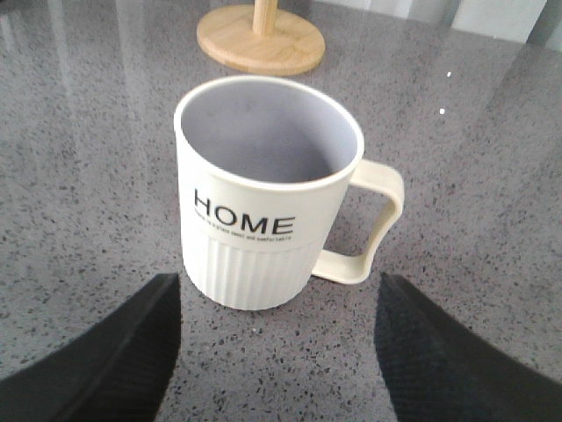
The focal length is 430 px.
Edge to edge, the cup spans four inches.
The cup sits seven inches from the camera.
